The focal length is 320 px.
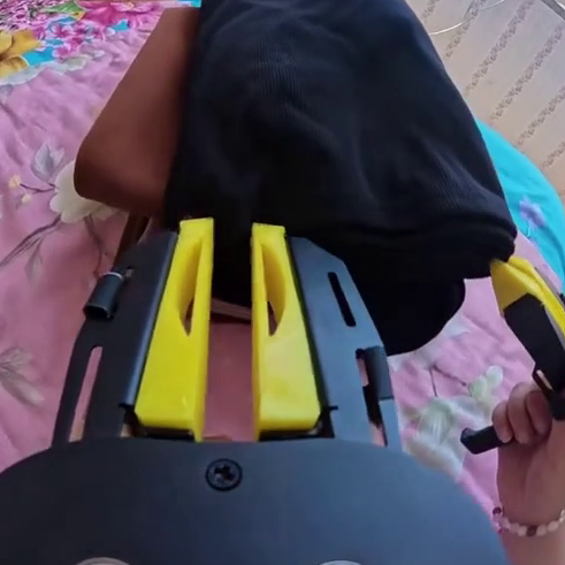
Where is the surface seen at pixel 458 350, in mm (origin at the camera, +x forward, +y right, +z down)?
(337, 196, 81)

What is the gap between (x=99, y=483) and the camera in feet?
0.152

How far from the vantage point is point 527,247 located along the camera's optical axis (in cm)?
45.5

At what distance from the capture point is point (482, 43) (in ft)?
2.630

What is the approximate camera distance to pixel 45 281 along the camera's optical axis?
0.749 feet

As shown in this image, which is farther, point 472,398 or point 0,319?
point 472,398

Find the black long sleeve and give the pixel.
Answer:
(323, 117)

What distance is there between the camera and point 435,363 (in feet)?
1.054

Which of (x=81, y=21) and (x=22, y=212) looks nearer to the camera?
(x=22, y=212)

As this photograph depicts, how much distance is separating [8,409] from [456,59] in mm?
1411

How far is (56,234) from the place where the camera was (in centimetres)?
24.3

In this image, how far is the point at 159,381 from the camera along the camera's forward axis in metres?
0.069

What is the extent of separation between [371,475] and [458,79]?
1328 millimetres

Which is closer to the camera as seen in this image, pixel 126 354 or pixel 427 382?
pixel 126 354

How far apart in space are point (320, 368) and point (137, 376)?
4.2 centimetres

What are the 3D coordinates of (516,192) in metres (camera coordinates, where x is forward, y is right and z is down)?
(0.505, 0.439, -0.142)

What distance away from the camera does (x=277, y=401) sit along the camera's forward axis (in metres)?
0.070

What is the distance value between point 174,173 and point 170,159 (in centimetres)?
1.6
